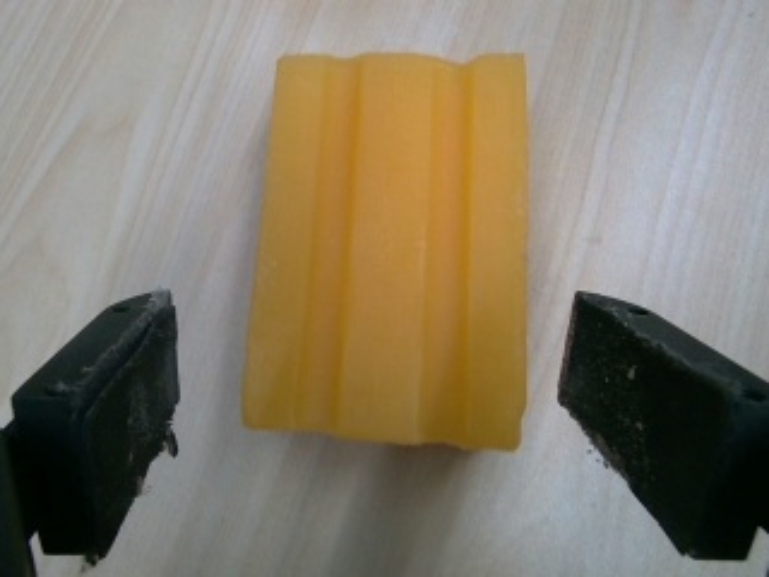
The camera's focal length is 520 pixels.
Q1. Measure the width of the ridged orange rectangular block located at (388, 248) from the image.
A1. 2.7 inches.

